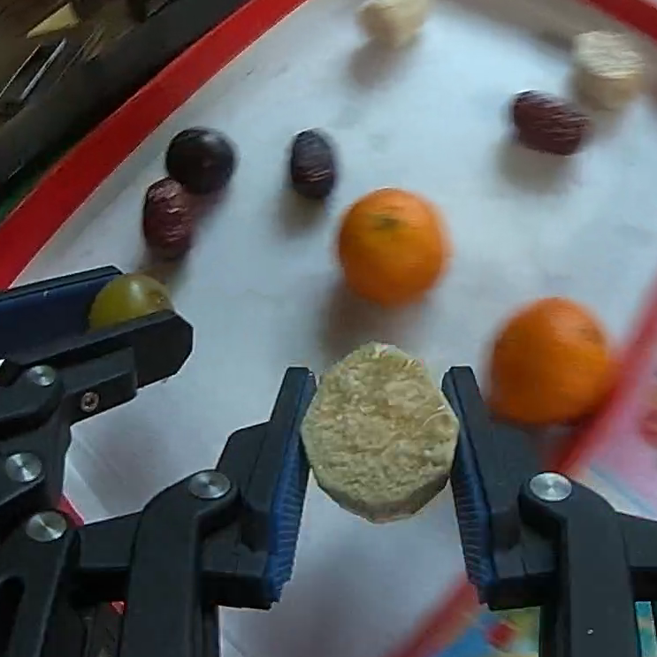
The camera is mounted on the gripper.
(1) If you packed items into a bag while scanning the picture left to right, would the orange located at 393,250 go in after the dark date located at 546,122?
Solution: no
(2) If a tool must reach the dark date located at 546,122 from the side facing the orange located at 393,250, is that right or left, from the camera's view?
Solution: left
